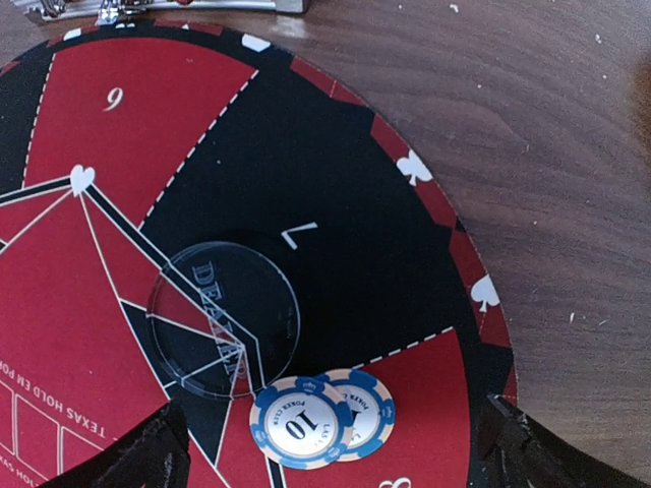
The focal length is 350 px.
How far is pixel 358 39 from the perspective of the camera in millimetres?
148

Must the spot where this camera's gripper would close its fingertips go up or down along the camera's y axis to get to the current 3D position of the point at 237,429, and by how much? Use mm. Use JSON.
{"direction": "down", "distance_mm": 22}

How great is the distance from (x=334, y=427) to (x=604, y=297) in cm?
14.5

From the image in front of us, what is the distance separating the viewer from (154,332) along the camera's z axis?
0.404 ft

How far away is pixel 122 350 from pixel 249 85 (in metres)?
0.128

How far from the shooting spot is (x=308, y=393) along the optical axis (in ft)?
0.391

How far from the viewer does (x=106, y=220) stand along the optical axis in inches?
5.17

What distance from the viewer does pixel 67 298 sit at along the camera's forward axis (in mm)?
126

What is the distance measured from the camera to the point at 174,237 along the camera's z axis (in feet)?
0.430

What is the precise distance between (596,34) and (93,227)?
32.2 cm

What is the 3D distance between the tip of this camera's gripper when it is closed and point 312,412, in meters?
0.029

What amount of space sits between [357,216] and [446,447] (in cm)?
10.5

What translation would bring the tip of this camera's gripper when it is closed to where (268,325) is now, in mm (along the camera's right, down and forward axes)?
(-25, -23, 32)

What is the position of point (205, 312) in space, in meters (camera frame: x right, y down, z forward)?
(-0.048, 0.027, 0.125)

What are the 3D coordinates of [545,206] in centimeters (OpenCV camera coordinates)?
(10.1, -1.6, 14.0)

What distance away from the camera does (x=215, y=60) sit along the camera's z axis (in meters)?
0.142

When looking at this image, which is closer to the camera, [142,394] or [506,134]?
[142,394]

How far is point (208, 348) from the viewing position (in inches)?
4.84

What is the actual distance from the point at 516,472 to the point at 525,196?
0.377 ft

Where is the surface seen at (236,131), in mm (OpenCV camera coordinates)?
(-40, -46, 137)

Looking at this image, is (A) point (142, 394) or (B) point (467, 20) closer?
(A) point (142, 394)

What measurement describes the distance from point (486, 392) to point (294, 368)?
0.081 meters

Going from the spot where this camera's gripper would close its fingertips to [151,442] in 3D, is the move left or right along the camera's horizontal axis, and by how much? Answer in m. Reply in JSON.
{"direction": "left", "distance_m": 0.048}

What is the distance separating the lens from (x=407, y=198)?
0.135 meters

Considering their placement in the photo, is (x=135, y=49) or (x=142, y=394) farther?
(x=135, y=49)
